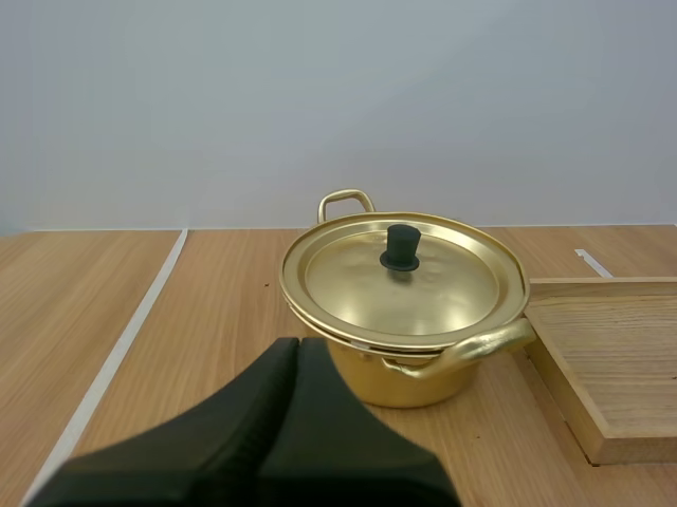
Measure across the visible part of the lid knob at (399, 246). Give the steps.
Real size ≈ 3.2 cm
Opposite edges: (398, 270), (401, 224)
Size in pixels = √((401 − 398)² + (270 − 224)²) = 46 px
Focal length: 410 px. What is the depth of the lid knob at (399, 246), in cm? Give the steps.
Distance from the camera = focal length × real size / size in pixels = 410 × 3.2 / 46 = 28.5 cm
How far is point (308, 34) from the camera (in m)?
0.39
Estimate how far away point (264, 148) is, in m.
0.45
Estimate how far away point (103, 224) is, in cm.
48.3
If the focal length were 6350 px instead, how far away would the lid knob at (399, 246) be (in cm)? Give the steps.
Distance from the camera = focal length × real size / size in pixels = 6350 × 3.2 / 46 = 441.7 cm
